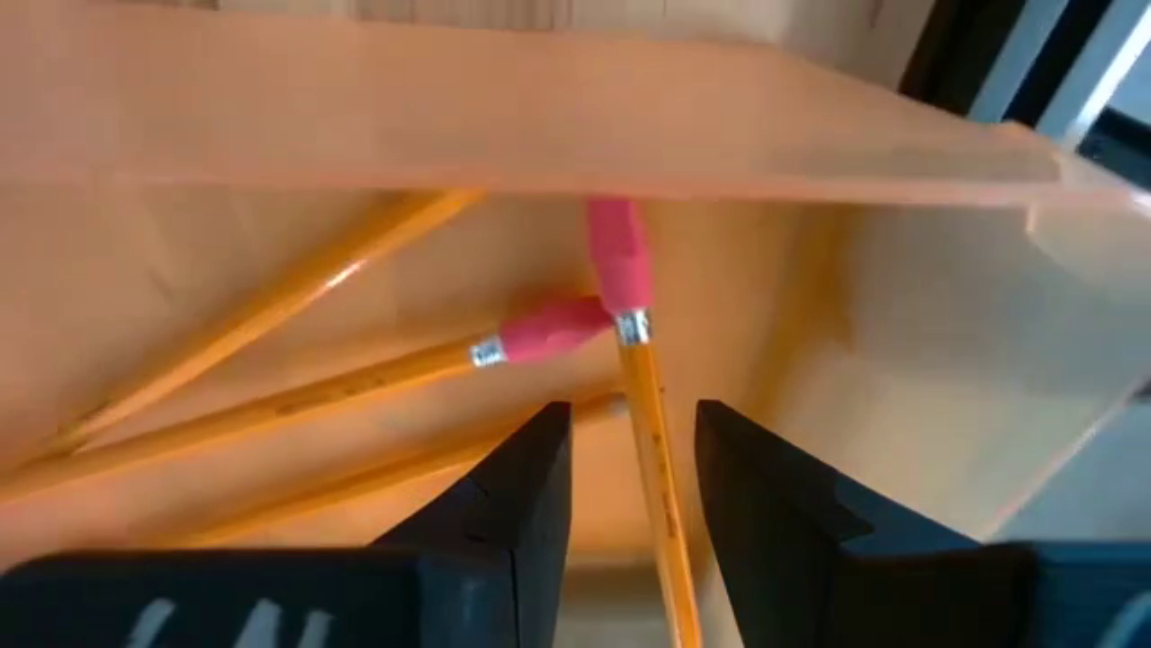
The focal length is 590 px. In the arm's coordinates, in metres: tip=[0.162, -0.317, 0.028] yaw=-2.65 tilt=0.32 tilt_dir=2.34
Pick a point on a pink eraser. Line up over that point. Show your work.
Pink eraser: at (553, 330)
Where the gripper would land: (631, 364)
Offset right in the image ≈ -0.016 m
Offset up in the image ≈ 0.003 m
Image right, in the arm's axes = (cos(yaw), sin(yaw)) = (cos(-2.65), sin(-2.65)) = (-0.882, -0.472)
Image up, in the arm's axes = (-sin(yaw), cos(yaw)) = (0.472, -0.882)
Move = offset right × image right + offset up × image up = -0.016 × (-0.882, -0.472) + 0.003 × (0.472, -0.882) = (0.016, 0.005) m
New position = tip + move = (0.162, -0.317) + (0.016, 0.005) = (0.178, -0.312) m
Distance to move = √(0.016² + 0.005²) = 0.017 m
Lined up to begin with (within 0.02 m)? 0.017 < 0.02, so yes
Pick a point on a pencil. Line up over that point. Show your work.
Pencil: at (621, 263)
Where the gripper would land: (631, 364)
Offset right in the image ≈ -0.002 m
Offset up in the image ≈ 0.020 m
Image right, in the arm's axes = (cos(yaw), sin(yaw)) = (cos(-2.65), sin(-2.65)) = (-0.882, -0.472)
Image up, in the arm's axes = (-sin(yaw), cos(yaw)) = (0.472, -0.882)
Move = offset right × image right + offset up × image up = -0.002 × (-0.882, -0.472) + 0.020 × (0.472, -0.882) = (0.011, -0.017) m
New position = tip + move = (0.162, -0.317) + (0.011, -0.017) = (0.173, -0.334) m
Distance to move = √(0.011² + (-0.017)²) = 0.02025 m
Lined up to begin with (within 0.02 m)? 0.02025 ≥ 0.02, so no
